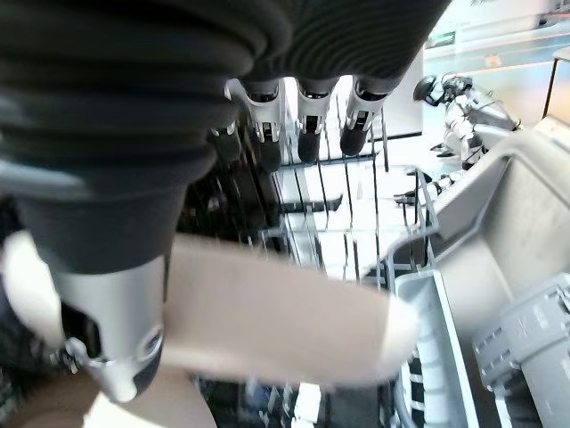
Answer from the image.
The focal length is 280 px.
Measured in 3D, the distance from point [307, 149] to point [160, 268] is 135 millimetres.
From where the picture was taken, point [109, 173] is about 49 millimetres away.
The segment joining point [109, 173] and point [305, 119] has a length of 130 millimetres.
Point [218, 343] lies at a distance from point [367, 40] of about 109 millimetres.
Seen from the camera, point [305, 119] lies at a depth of 158 millimetres.
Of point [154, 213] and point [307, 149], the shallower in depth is point [154, 213].
